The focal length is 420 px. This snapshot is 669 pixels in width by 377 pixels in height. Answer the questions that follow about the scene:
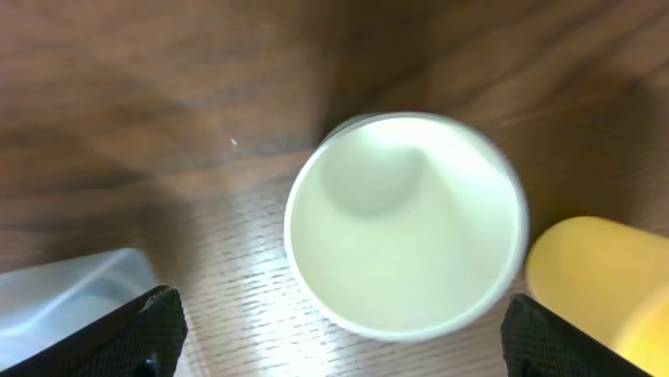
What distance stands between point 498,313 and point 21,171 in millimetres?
262

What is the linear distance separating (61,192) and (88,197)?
0.043ft

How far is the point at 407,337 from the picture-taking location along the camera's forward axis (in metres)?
0.14

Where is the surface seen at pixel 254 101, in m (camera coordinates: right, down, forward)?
(-0.039, -0.042, 0.200)

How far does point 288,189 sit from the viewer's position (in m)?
0.21

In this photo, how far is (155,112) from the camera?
0.655 ft

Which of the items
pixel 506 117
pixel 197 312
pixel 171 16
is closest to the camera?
pixel 171 16

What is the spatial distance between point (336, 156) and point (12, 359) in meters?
0.21

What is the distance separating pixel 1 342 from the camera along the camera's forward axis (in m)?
0.23

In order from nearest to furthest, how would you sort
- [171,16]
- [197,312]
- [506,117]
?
1. [171,16]
2. [506,117]
3. [197,312]

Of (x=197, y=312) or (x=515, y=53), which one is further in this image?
(x=197, y=312)

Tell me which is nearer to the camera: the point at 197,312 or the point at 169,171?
the point at 169,171

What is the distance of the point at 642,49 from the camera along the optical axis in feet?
0.66

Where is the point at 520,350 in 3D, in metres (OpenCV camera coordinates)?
(0.043, 0.037, 0.096)

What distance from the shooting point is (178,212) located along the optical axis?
0.701 feet

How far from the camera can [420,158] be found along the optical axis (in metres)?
0.21

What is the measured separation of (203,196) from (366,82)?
99mm

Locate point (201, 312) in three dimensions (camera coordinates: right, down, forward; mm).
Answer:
(-72, 67, 230)

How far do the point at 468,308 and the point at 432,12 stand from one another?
0.438 feet

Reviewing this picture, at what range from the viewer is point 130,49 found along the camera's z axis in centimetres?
19.1

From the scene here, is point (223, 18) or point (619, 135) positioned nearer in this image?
point (223, 18)

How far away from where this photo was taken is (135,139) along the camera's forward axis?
0.20 m

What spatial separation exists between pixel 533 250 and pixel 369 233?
0.09m
